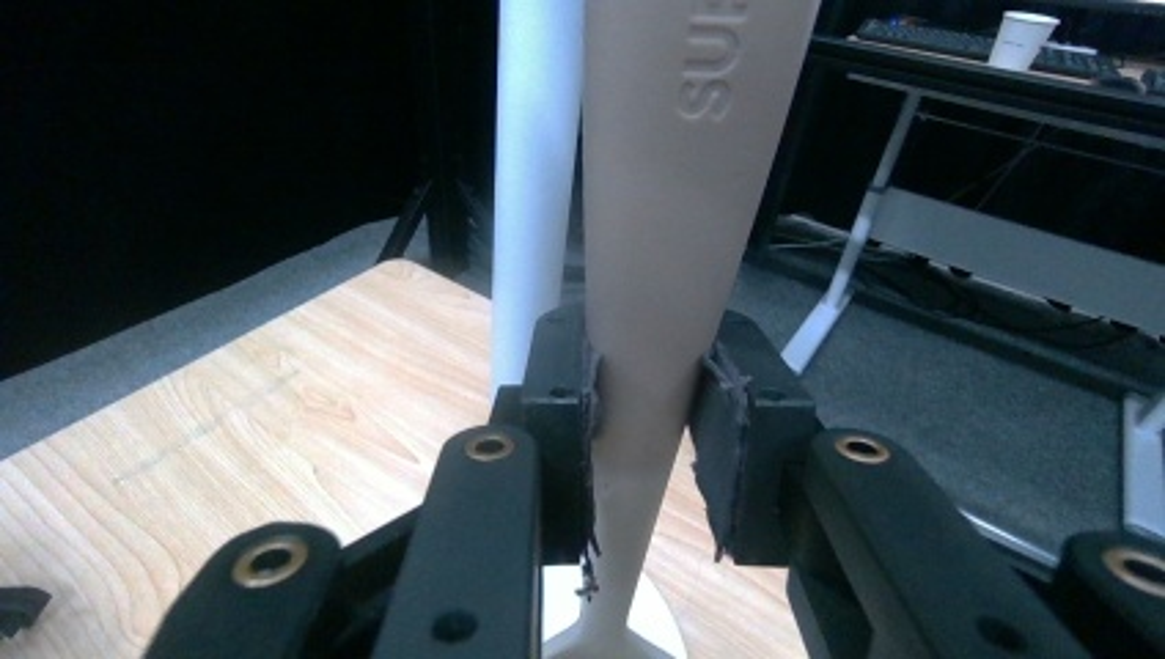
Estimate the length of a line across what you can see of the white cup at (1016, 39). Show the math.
Physical size ≈ 6.2 cm
Endpoints: (999, 33), (1040, 49)
Apparent size = √((1040 - 999)² + (49 - 33)²) = 44 px
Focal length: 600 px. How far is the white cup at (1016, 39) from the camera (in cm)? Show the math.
Distance from the camera = focal length · physical size / apparent size = 600 · 6.2 / 44 = 84.5 cm
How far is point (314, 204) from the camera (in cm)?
149.6
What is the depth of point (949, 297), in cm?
172.3
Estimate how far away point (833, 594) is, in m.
0.070
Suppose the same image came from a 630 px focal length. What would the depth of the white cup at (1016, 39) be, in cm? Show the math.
Distance from the camera = focal length · physical size / apparent size = 630 · 6.2 / 44 = 88.8 cm
